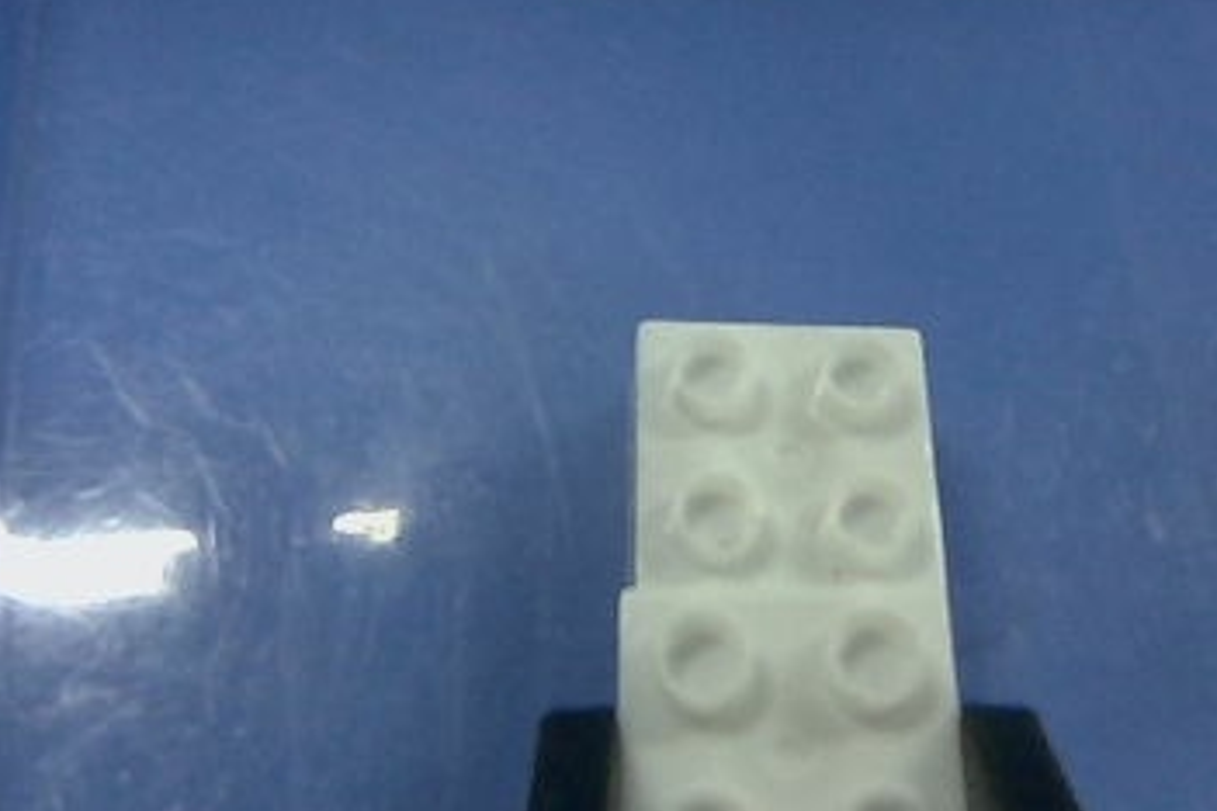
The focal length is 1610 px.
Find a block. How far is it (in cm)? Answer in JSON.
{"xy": [781, 618], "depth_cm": 15.5}
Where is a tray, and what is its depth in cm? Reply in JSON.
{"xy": [289, 19], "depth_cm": 22.3}
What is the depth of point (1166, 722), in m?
0.179
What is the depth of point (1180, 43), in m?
0.233
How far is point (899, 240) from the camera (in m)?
0.211
